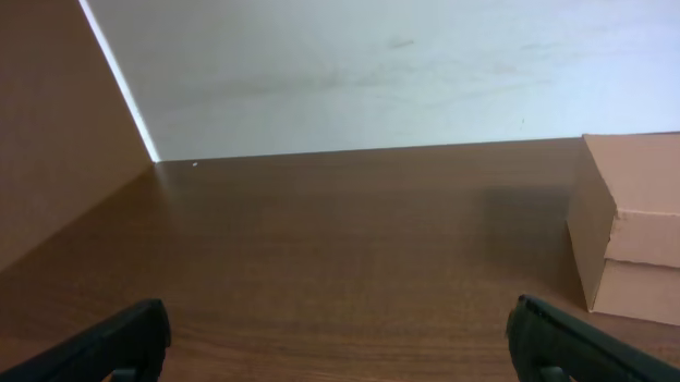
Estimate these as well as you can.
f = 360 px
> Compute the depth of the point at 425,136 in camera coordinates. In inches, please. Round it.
Approximately 24 inches.
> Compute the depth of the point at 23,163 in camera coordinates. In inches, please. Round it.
Approximately 19 inches.
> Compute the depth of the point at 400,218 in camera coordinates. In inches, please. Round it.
Approximately 17 inches.
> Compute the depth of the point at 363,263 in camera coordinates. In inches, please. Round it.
Approximately 15 inches.
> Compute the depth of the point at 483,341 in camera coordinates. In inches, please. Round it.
Approximately 11 inches.
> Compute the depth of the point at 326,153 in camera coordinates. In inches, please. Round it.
Approximately 25 inches.
